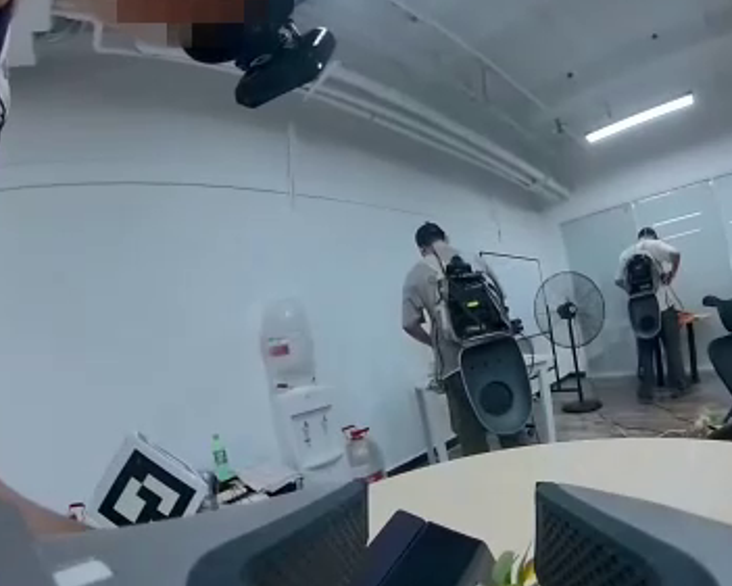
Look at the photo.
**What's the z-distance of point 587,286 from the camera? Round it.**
Around 255 cm.

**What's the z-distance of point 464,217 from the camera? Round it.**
Around 320 cm.

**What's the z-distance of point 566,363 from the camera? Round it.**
Around 345 cm.

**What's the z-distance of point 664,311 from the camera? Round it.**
Around 217 cm.

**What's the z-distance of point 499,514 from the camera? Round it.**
Around 38 cm.

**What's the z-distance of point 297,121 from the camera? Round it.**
Around 239 cm.

